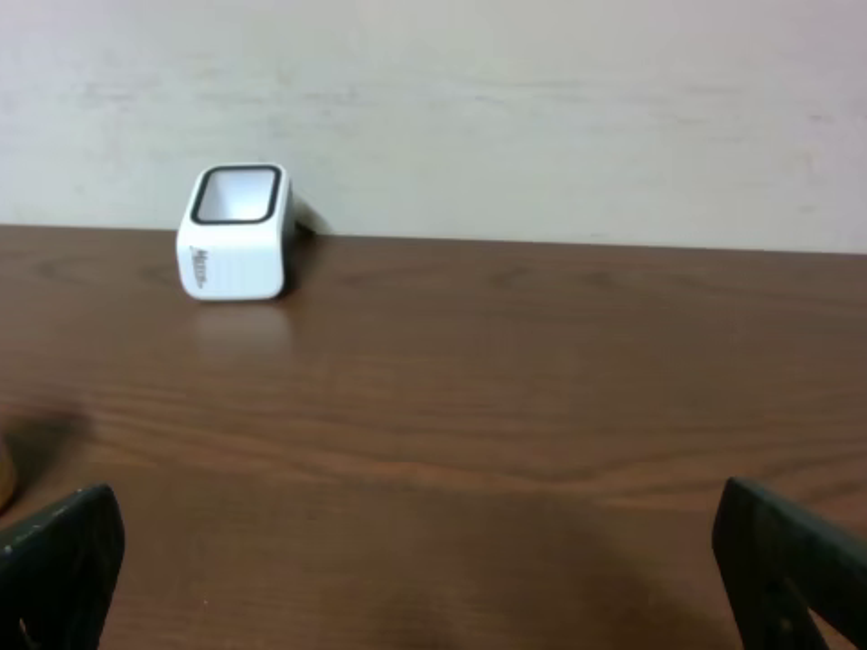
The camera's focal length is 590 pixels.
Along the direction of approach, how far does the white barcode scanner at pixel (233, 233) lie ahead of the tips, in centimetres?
Around 39.1 centimetres
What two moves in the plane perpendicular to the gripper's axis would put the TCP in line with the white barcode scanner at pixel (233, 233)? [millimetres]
Left: 148 millimetres, down: 61 millimetres
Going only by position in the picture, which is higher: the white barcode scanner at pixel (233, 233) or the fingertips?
The white barcode scanner at pixel (233, 233)
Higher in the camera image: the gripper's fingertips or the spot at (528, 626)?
The gripper's fingertips
